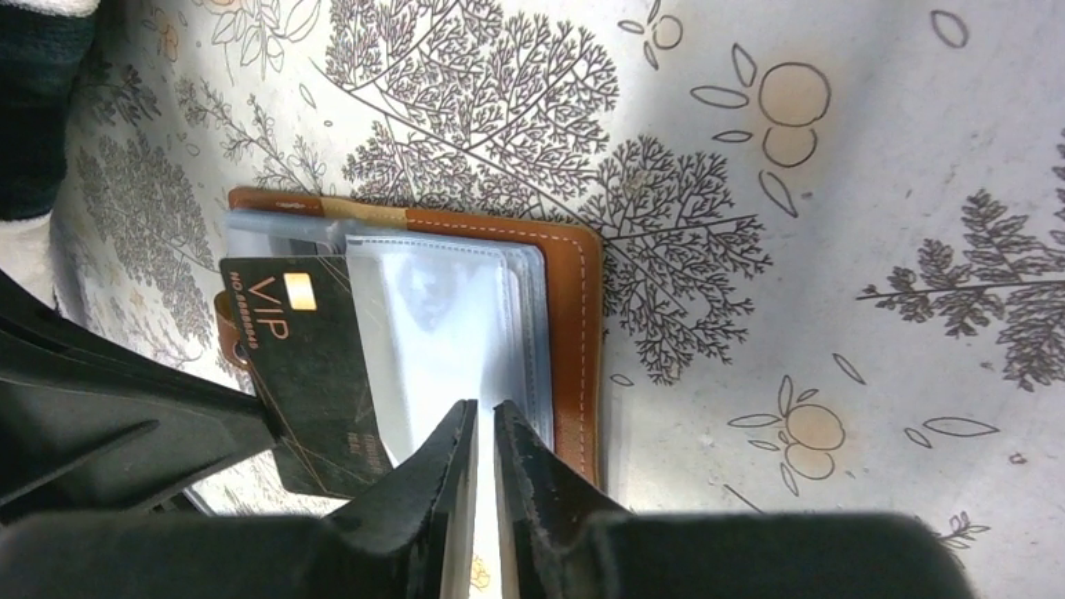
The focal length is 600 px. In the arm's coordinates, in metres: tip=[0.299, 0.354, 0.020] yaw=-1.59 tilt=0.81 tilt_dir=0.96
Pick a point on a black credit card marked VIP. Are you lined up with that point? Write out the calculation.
Black credit card marked VIP: at (305, 373)
Spot straight below the gripper: (496, 403)
Error right in the image ≈ -0.065 m
Error up in the image ≈ -0.007 m, after correcting for the viewing angle (in raw pixels, the point is above the landing spot)
Image right, in the arm's axes = (cos(yaw), sin(yaw)) = (cos(-1.59), sin(-1.59)) = (-0.019, -1.000)
Image up, in the arm's axes = (-sin(yaw), cos(yaw)) = (1.000, -0.019)
Move = error right · image right + error up · image up = -0.065 · (-0.019, -1.000) + (-0.007) · (1.000, -0.019) = (-0.006, 0.065) m
Goal = tip + move = (0.299, 0.354) + (-0.006, 0.065) = (0.293, 0.419) m
Distance to move = √((-0.006)² + 0.065²) = 0.065 m
Lined up (within 0.02 m)? 0.065 ≥ 0.02, so no
